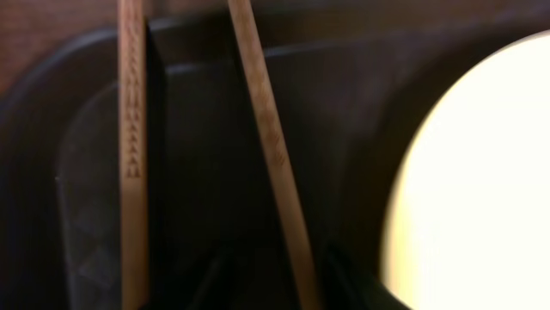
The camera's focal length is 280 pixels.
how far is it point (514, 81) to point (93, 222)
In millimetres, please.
Roughly 169 mm.
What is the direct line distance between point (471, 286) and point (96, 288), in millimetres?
Roughly 134 mm.
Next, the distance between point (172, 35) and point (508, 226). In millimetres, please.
Roughly 148 mm.
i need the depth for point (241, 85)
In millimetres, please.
Roughly 110 mm.
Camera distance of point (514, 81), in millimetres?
Roughly 111 mm.
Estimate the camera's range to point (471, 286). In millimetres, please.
Roughly 103 mm.
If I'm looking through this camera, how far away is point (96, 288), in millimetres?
Roughly 93 mm.
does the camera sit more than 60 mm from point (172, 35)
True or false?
True.
